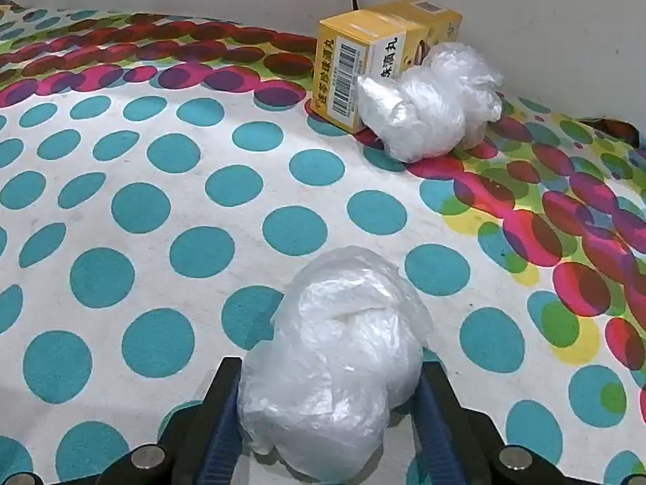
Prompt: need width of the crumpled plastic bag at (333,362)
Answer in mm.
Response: I'd say 36mm.

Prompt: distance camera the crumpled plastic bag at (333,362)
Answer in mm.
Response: The camera is 96mm from the crumpled plastic bag at (333,362).

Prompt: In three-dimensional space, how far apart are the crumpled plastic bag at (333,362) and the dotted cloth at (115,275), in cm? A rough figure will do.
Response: Roughly 9cm in a straight line.

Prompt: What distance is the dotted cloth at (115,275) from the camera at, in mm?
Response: I'd say 142mm.

